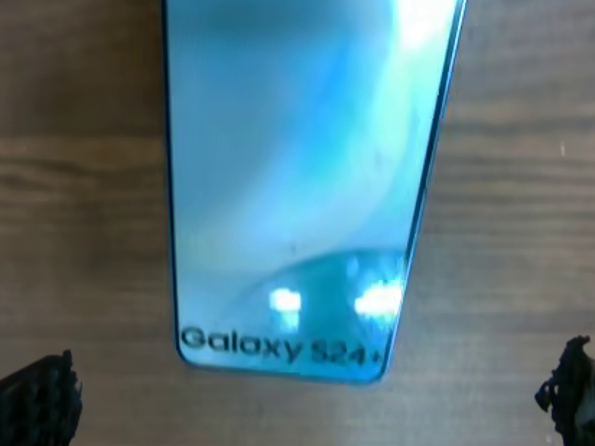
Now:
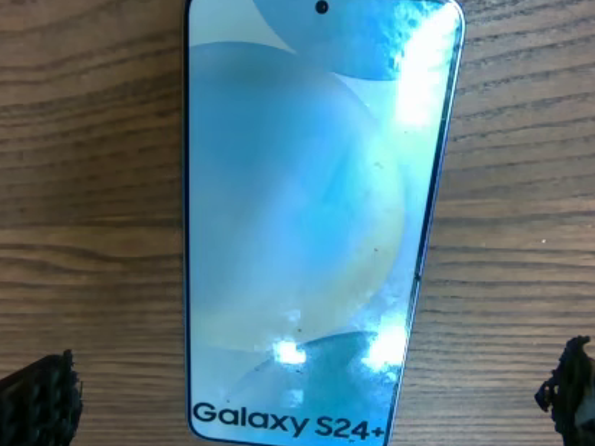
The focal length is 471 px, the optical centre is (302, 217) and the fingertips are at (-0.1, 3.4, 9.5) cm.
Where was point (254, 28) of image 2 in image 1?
out of view
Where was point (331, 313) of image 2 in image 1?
[327, 230]
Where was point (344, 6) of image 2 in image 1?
out of view
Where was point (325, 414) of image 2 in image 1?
[321, 338]
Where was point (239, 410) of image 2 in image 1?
[229, 336]
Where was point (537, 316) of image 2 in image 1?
[549, 236]
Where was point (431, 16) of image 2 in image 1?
out of view
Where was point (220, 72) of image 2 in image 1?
out of view
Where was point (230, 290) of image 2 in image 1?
[220, 212]
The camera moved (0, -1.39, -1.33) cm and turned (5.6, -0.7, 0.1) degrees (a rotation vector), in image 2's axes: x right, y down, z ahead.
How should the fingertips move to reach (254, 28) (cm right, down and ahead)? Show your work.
Same point in image 1: out of view, so can't triangulate
Depth ≈ 12.7 cm
Right of the camera = (x - centre x) * depth / focal length = (254 - 302) * 12.7 / 471 = -1.3 cm
Down from the camera = (y - centre y) * depth / focal length = (28 - 217) * 12.7 / 471 = -5.1 cm
From the fingertips = (right, down, depth) - fingertips = (-1.3, -5.1, 12.7) - (-0.1, 3.4, 9.5) = (-1.2, -8.5, 3.2) cm
Between the fingers? no
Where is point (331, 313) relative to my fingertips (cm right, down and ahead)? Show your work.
Same point in image 1: (327, 230)
Lens distortion: small
Corrected for the turn = (327, 230) rotated by (-5.6, 0.7, -0.1) degrees = (333, 276)
Shift in y = 276 - 313 = -37 px
Pixels from centre = 276 - 217 = 59 px
Depth = (focal length * move down - pixels from centre * move ahead) / shift = (471 * (-1.39) - 59 * (-1.33)) / (-37) = (-654.69 - (-78.47)) / (-37) = -576.22 / (-37) = 15.6 cm
Right of the camera = (x - centre x) * depth / focal length = (331 - 302) * 15.6 / 471 = 1.0 cm
Down from the camera = (y - centre y) * depth / focal length = (313 - 217) * 15.6 / 471 = 3.2 cm
From the fingertips = (right, down, depth) - fingertips = (1.0, 3.2, 15.6) - (-0.1, 3.4, 9.5) = (1.1, -0.2, 6.1) cm
Between the fingers? no
